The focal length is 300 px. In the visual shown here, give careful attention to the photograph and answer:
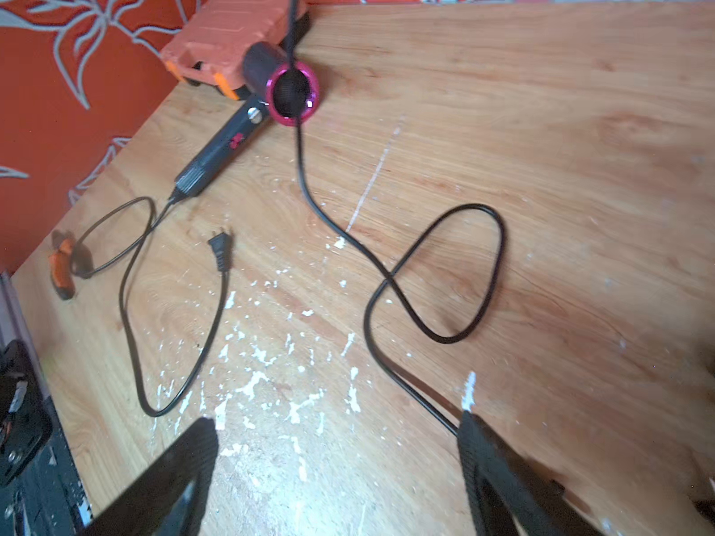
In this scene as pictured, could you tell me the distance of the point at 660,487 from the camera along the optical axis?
0.608 ft

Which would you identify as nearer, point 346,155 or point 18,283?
point 346,155

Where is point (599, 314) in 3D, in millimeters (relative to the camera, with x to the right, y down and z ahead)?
(171, 30, 226)

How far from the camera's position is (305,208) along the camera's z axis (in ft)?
1.16

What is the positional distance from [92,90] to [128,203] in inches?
10.30

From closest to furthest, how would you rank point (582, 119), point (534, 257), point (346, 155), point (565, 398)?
point (565, 398) < point (534, 257) < point (582, 119) < point (346, 155)

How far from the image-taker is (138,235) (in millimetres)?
442

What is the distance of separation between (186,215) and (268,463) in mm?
333

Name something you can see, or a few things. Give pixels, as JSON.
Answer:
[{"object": "black cord", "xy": [498, 244]}]

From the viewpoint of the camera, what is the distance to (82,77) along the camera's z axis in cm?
52.4

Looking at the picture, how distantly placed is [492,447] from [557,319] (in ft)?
0.62

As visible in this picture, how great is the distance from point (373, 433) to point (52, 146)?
0.74 metres

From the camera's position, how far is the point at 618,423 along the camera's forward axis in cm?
20.1

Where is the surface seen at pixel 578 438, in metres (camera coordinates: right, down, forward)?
(0.140, 0.101, 0.203)

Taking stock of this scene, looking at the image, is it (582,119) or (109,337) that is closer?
(582,119)

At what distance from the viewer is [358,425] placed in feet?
0.80

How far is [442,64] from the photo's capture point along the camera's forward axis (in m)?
0.38

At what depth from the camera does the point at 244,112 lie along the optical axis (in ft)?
1.32
